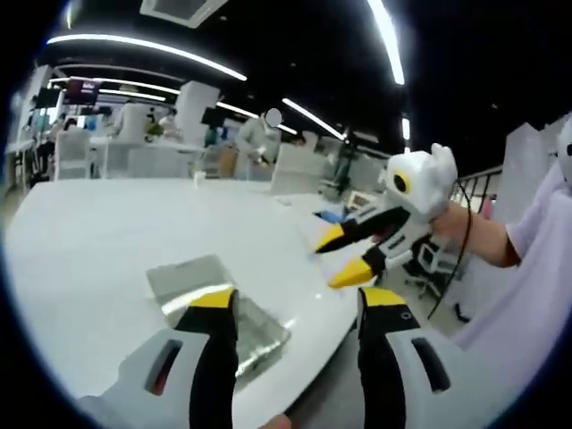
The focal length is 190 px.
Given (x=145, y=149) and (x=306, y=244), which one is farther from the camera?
(x=145, y=149)

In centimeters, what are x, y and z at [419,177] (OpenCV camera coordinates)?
(12.9, -3.1, 16.2)

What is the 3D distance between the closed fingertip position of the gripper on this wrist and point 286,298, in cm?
34.5

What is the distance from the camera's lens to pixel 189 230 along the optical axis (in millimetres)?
571

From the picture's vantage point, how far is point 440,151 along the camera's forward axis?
0.497 feet

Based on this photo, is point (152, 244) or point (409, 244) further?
point (152, 244)

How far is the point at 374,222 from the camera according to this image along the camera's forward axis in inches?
9.05

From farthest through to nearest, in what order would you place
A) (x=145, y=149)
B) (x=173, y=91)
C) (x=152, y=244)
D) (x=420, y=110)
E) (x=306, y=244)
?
(x=173, y=91) > (x=420, y=110) > (x=145, y=149) > (x=306, y=244) > (x=152, y=244)

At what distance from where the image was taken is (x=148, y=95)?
3.595m

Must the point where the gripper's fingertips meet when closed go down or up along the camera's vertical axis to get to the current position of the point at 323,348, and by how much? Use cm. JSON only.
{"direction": "down", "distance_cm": 22.9}

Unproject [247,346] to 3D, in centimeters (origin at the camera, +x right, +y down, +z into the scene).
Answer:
(-8.2, 24.5, 26.4)

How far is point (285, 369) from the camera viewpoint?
0.773ft

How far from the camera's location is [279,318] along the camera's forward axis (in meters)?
0.355

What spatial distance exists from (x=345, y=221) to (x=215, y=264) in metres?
0.282

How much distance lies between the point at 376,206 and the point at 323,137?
5633mm

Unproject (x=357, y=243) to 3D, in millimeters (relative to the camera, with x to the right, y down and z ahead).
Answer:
(319, 179, 906)

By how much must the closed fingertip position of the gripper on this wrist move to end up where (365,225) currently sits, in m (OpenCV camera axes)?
(0.095, -0.028, 0.108)

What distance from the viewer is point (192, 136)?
4.293 metres

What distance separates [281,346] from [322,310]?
156 mm

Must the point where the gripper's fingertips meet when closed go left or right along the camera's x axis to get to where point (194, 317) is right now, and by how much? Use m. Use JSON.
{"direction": "left", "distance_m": 0.044}

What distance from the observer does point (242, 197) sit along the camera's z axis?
1.080 metres

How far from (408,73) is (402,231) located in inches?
127.03

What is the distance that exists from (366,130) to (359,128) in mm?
221

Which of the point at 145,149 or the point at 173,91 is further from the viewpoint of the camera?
the point at 173,91

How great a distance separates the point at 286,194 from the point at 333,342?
3.960 feet

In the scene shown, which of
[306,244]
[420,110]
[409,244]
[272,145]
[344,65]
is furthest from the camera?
[420,110]

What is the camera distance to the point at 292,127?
523.5 centimetres
